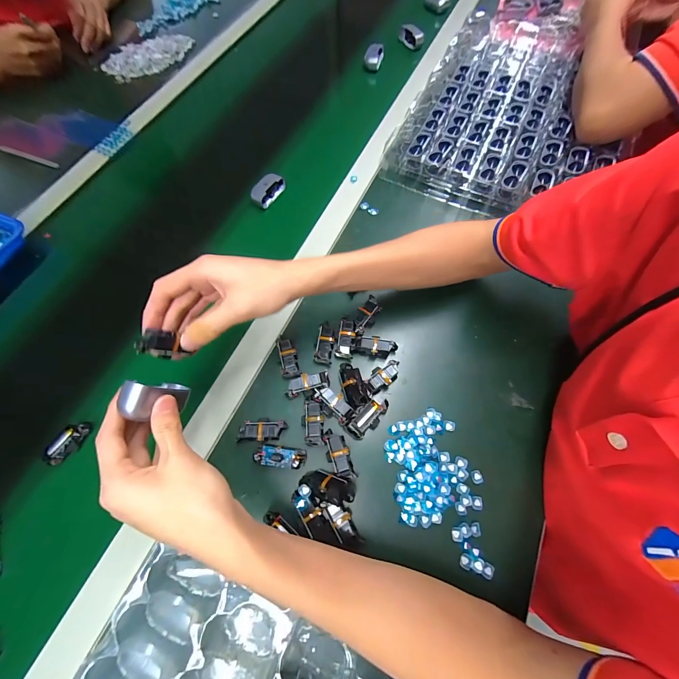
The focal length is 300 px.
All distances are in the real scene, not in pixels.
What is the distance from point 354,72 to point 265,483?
0.739 meters

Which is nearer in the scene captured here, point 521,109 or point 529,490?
point 529,490

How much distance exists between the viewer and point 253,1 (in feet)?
2.507

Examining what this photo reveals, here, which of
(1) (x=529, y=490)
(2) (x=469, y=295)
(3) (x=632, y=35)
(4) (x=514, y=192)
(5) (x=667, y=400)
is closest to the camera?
(5) (x=667, y=400)

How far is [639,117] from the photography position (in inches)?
16.53

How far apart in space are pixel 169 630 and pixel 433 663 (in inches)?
9.35

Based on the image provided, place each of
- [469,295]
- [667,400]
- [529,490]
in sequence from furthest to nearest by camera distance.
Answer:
[469,295] → [529,490] → [667,400]

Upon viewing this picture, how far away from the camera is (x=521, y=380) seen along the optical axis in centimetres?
36.6

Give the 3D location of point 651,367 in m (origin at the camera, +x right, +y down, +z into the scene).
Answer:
(0.189, 0.017, 0.184)

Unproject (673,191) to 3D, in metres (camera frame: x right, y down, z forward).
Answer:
(0.215, -0.096, 0.196)

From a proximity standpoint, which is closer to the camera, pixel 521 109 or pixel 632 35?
pixel 521 109

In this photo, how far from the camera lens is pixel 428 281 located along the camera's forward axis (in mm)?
353

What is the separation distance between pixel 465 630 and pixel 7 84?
44.29 inches

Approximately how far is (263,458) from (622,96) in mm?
655

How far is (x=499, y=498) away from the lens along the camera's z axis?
0.316 meters

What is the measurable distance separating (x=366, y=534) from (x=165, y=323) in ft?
0.932

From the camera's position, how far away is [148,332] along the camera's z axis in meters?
0.250

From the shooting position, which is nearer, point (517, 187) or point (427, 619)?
point (427, 619)

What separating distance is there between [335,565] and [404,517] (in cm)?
10.2

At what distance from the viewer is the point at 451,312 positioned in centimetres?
40.2

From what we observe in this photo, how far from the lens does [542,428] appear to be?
0.344 m

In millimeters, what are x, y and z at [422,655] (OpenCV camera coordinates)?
(58, 222, 214)

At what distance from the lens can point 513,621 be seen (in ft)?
0.807
